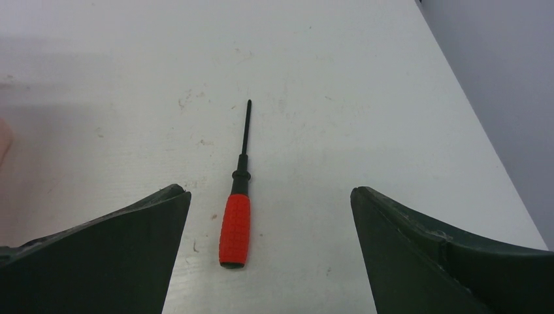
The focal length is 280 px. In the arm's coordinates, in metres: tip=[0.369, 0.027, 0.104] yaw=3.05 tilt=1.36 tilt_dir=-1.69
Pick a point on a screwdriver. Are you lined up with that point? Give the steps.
Screwdriver: at (233, 240)
Where the gripper would land if lowered straight down: (256, 234)
Gap right in the image ≈ -0.018 m
Gap up in the image ≈ -0.011 m
Image right, in the arm's axes = (cos(yaw), sin(yaw)) = (cos(3.05), sin(3.05)) = (-0.996, 0.091)
Image up, in the arm's axes = (-sin(yaw), cos(yaw)) = (-0.091, -0.996)
Move = gap right × image right + gap up × image up = -0.018 × (-0.996, 0.091) + (-0.011) × (-0.091, -0.996) = (0.019, 0.009) m
Target = tip + move = (0.369, 0.027) + (0.019, 0.009) = (0.388, 0.036) m
Distance to move = √(0.019² + 0.009²) = 0.021 m
Lined up (within 0.02 m)? 0.021 ≥ 0.02, so no
